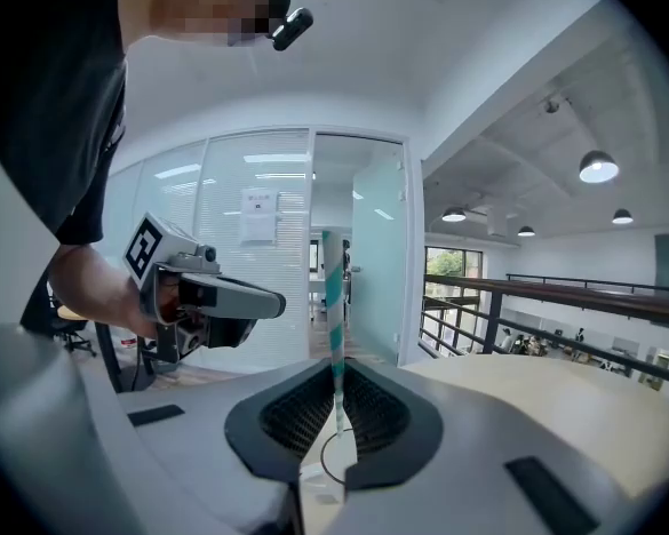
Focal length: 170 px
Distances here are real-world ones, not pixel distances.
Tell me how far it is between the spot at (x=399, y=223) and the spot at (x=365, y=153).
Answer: 79.6cm
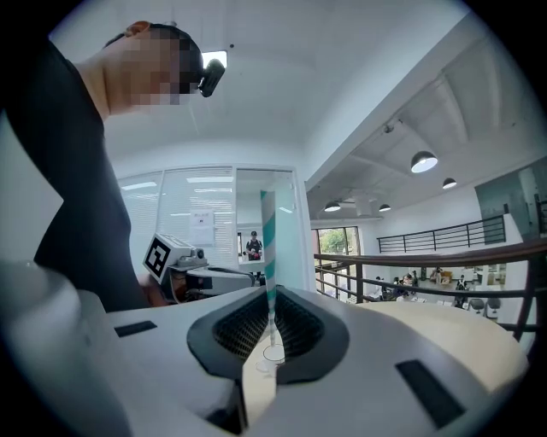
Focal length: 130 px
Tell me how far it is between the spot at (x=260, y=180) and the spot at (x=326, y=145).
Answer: 104.9cm
